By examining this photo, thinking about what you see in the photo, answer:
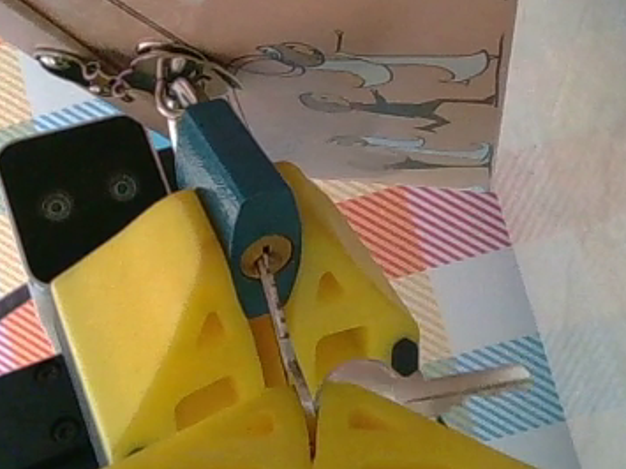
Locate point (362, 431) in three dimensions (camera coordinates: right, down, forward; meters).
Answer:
(0.005, 0.022, 0.080)

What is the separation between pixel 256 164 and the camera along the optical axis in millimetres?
97

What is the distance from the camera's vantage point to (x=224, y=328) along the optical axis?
10.2cm

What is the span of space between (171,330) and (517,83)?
0.36 m

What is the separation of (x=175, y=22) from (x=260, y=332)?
0.05 meters

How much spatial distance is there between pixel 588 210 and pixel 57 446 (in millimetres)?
285

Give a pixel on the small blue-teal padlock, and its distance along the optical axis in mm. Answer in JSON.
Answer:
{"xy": [223, 189], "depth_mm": 96}

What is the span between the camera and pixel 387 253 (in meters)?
0.69

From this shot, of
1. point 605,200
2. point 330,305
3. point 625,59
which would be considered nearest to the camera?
point 330,305

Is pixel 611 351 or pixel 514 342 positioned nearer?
pixel 611 351

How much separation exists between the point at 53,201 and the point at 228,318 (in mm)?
100

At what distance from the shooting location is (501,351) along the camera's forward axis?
686 millimetres

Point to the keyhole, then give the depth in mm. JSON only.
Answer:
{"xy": [263, 258], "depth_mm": 99}

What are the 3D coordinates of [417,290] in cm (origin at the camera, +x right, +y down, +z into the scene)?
(10.1, 5.3, 68.9)

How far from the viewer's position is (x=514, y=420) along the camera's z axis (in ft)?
2.26

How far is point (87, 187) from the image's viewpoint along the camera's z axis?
0.18 m

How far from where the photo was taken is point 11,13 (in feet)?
0.33

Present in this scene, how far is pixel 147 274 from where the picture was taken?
0.10 m

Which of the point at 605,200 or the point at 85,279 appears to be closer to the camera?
the point at 85,279

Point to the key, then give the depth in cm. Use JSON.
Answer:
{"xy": [288, 334], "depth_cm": 10.7}
